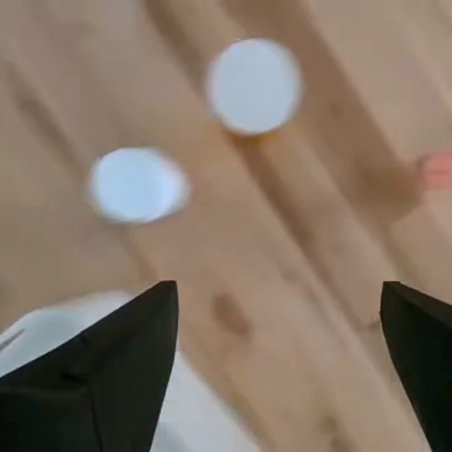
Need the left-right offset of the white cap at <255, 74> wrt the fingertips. left: 6 millimeters
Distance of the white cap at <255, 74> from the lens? 200 millimeters
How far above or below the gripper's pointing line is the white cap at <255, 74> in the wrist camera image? up: 56 millimeters
